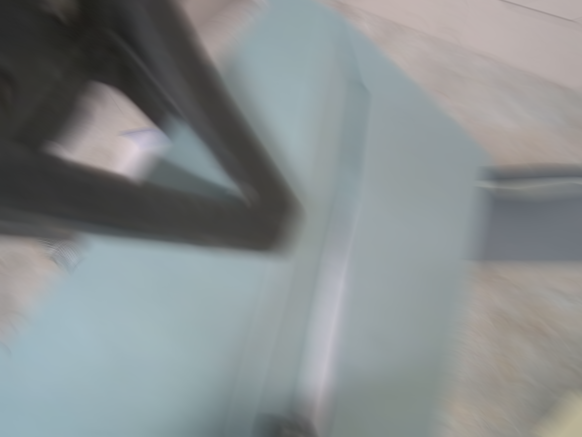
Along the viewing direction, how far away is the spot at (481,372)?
30.7 cm
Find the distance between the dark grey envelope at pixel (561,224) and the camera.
37.2 cm
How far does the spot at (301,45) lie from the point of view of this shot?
10.5 cm
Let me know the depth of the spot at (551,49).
45.2 cm
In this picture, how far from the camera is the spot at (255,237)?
8.2 cm
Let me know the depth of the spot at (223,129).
7.7 cm
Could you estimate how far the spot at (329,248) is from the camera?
10.5 cm
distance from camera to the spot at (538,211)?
38.3 cm
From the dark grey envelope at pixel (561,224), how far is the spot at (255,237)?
42.6 cm
